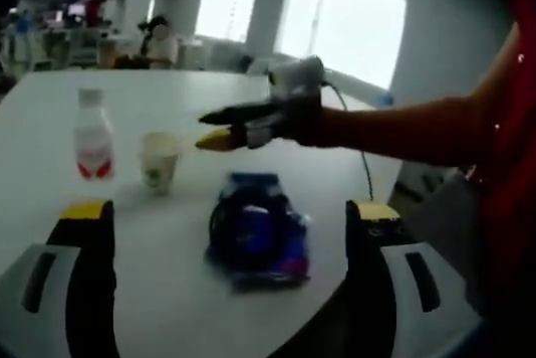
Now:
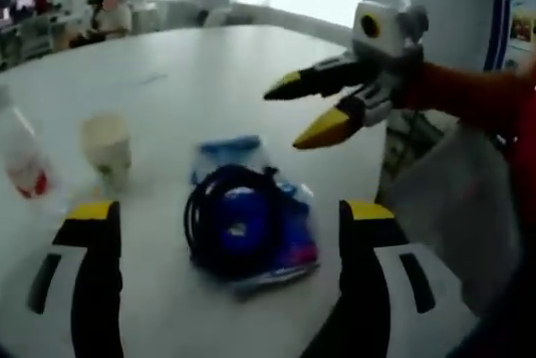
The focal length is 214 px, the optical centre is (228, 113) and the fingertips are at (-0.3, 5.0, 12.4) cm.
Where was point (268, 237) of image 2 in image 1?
[271, 247]
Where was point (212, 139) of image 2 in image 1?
[241, 170]
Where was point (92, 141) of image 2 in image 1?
[149, 150]
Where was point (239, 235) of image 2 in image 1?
[248, 242]
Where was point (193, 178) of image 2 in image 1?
[220, 195]
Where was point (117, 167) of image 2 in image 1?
[164, 176]
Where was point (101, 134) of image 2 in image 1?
[158, 147]
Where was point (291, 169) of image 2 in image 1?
[300, 202]
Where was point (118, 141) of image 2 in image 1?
[171, 155]
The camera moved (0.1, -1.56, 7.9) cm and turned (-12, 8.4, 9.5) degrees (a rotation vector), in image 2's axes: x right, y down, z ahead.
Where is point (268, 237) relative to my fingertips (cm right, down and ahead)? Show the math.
Match in image 1: (271, 247)
Lens distortion: too large to triangulate
Depth: about 18.9 cm
Right of the camera: about 4.1 cm
Down from the camera: about 12.7 cm
From the fingertips = (right, down, depth) - fingertips = (4.1, 12.7, 18.9) - (-0.3, 5.0, 12.4) = (4.4, 7.7, 6.5) cm
Would closing now pinch that exact spot? no
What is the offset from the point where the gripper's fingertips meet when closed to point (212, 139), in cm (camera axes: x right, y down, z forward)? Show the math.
Match in image 1: (241, 170)
Lens distortion: too large to triangulate
Depth: about 35.4 cm
Right of the camera = (x - centre x) * depth / focal length = (212 - 228) * 35.4 / 214 = -2.6 cm
Down from the camera = (y - centre y) * depth / focal length = (139 - 113) * 35.4 / 214 = 4.3 cm
From the fingertips = (right, down, depth) - fingertips = (-2.6, 4.3, 35.4) - (-0.3, 5.0, 12.4) = (-2.3, -0.7, 23.0) cm
Would closing now pinch that exact spot? no
